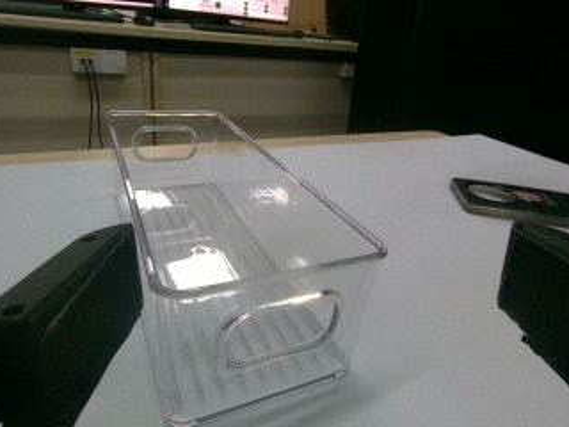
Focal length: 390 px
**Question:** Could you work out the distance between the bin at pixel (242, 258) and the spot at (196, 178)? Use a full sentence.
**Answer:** Going straight from the bin at pixel (242, 258) to the spot at (196, 178) covers 0.130 metres.

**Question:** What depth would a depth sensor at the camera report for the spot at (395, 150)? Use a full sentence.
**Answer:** The distance from the camera to the spot at (395, 150) is 0.572 metres.

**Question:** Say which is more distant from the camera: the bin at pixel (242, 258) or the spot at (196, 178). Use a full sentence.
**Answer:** Comparing the bin at pixel (242, 258) with the spot at (196, 178), the object at greater depth is the spot at (196, 178).

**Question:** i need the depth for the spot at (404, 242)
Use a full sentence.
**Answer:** Along the camera's viewing axis, the spot at (404, 242) is 0.328 metres out.

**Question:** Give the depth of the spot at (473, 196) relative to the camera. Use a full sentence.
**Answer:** Seen from the camera, the spot at (473, 196) lies at a depth of 0.414 metres.

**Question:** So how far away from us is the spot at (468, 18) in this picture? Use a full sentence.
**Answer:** Judging by eye, the spot at (468, 18) is 1.484 metres from the camera.

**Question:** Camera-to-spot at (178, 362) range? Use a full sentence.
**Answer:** The spot at (178, 362) sits 0.150 metres from the camera.

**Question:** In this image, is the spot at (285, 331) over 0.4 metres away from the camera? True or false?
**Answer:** false

